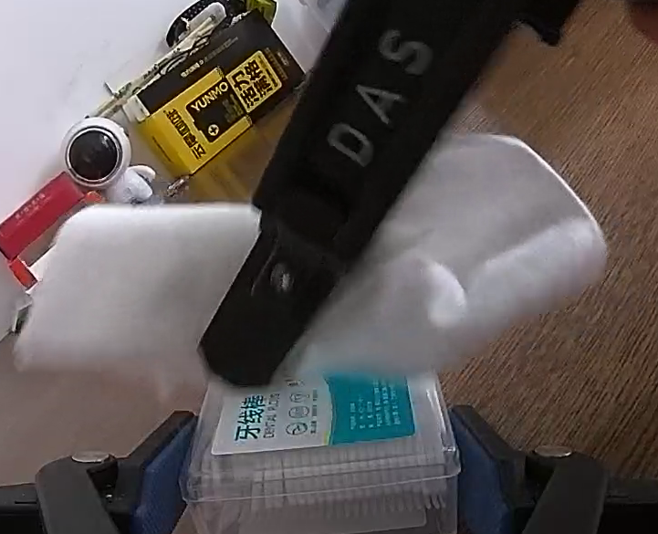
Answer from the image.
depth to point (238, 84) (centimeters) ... 75.3
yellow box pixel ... (214, 105)
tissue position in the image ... (488, 241)
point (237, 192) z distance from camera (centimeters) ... 53.8
